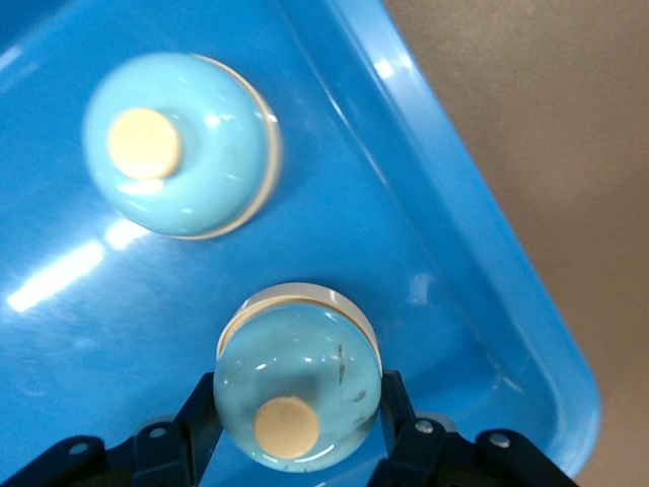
depth from camera for the light blue bell at column 298, row 386
11.9 centimetres

Depth of the point at column 326, row 285 from the viewer?
15.8 centimetres

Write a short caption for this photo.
A black gripper reaches around one of two light blue domed objects with cream knobs.

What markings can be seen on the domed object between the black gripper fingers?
It has a few small dark scuffs or smudges on its glossy surface.

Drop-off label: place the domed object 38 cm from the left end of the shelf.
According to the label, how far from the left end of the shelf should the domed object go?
It should go 38 cm from the left end of the shelf.

Estimate depth: the point at column 335, row 317.
13.2 centimetres

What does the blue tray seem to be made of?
It seems to be made of smooth, shiny plastic.

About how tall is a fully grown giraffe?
A fully grown giraffe is about 5 metres tall.

